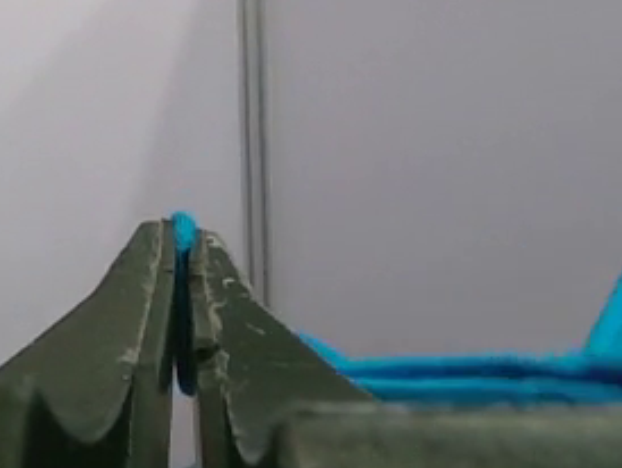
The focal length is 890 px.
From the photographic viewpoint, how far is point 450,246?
3.755 feet

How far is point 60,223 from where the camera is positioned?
3.356 feet

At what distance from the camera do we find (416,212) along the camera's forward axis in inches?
45.78

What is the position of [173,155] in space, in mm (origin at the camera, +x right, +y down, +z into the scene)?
(-181, -103, 1151)

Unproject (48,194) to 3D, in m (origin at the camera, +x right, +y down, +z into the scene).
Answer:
(-0.302, -0.045, 0.998)

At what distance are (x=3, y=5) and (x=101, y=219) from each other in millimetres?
294

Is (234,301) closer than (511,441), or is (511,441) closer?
(511,441)

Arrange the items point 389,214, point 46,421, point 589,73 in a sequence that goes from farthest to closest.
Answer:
point 389,214 > point 589,73 > point 46,421

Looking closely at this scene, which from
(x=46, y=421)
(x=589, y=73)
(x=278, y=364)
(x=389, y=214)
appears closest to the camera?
(x=46, y=421)

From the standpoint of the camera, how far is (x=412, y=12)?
1.113 m

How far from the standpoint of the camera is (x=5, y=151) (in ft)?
3.079

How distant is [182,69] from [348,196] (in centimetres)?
28.3

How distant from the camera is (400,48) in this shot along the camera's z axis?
113.0 cm

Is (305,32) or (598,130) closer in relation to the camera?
(598,130)

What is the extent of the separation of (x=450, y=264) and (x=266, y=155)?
309 millimetres

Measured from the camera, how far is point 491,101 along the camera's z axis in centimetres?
107.7

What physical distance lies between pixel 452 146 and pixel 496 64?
114mm

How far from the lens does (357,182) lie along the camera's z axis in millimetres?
1206

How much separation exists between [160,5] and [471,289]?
52.3cm

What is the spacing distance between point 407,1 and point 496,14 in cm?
11.8

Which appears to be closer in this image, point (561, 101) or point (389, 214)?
point (561, 101)

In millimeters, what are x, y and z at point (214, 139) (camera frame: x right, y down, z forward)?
(-133, -130, 1207)

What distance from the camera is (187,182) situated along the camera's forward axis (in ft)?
3.877
